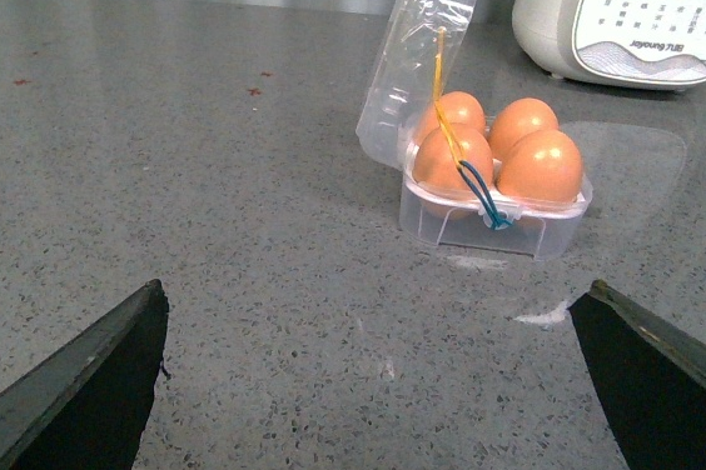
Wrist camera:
Left/right offset of the egg @ <542, 166> with respect to the end effector?
A: 0.10 m right B: 0.10 m left
A

How far must I push the gripper forward so the fingertips line up with the egg @ <542, 166>?
A: 0.07 m B: 0.65 m C: 0.15 m D: 0.31 m
C

